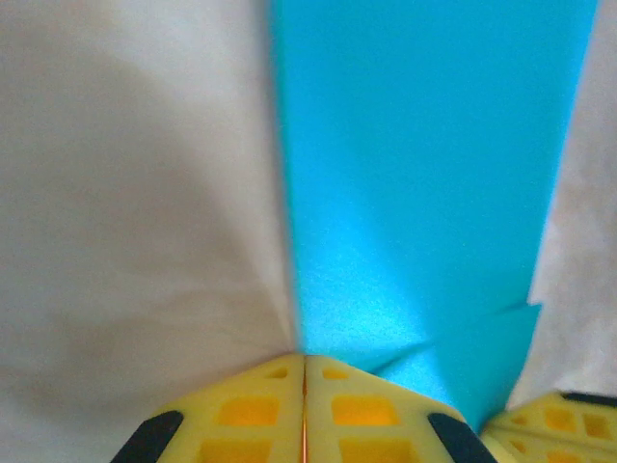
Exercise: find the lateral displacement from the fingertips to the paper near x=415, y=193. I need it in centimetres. 2.9 cm to the right
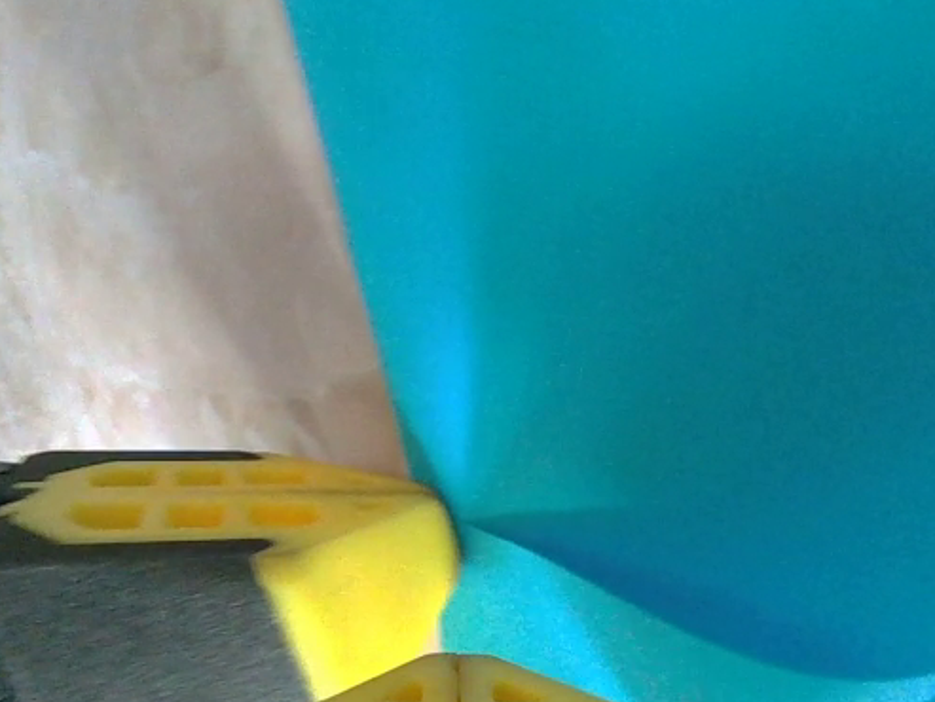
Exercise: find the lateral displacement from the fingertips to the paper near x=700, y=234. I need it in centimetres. 2.7 cm to the right
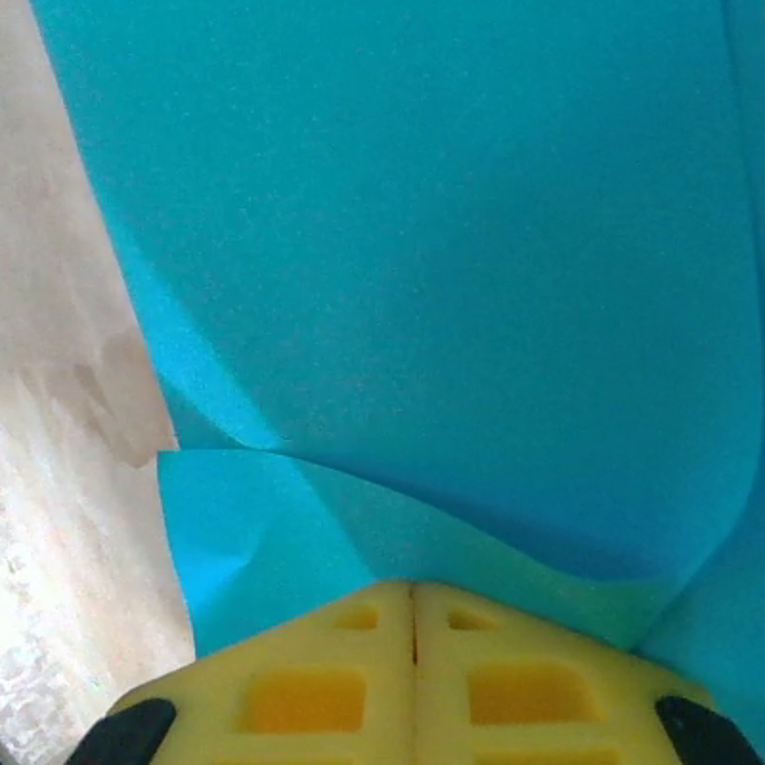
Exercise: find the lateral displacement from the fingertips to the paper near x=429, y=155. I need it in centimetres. 0.1 cm to the right
